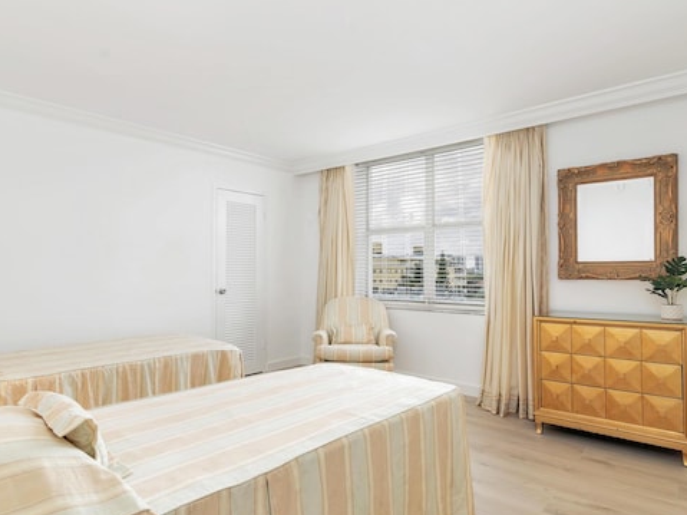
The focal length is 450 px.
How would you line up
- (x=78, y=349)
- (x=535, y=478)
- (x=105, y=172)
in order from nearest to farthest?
(x=535, y=478)
(x=78, y=349)
(x=105, y=172)

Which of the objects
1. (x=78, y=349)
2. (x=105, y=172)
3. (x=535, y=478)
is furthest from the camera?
(x=105, y=172)

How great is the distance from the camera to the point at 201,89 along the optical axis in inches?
139

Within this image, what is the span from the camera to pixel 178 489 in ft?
4.13

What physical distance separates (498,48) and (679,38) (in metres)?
1.05

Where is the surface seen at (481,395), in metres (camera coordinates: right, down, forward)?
(1.30, 1.30, 4.22)

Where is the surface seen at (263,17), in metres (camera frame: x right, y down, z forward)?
(-0.43, -1.30, 2.52)

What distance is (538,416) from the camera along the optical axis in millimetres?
3458

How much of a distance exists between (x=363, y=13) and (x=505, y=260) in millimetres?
2543

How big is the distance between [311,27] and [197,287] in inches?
126

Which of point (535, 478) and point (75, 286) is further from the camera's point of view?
point (75, 286)

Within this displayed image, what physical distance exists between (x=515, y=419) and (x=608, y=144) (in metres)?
2.42

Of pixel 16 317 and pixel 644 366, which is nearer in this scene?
pixel 644 366

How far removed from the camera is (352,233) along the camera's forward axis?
5.44 metres

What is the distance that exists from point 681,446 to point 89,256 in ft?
15.8

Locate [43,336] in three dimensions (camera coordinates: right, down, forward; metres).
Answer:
(-2.49, 0.66, 3.89)

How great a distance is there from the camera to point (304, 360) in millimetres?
5979

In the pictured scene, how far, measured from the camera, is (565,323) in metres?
3.36

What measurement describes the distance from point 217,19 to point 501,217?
112 inches

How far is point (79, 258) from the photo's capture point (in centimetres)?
412

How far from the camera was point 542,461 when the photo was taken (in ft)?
9.74

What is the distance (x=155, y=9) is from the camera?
2.46 meters

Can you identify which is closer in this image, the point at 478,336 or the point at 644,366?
the point at 644,366
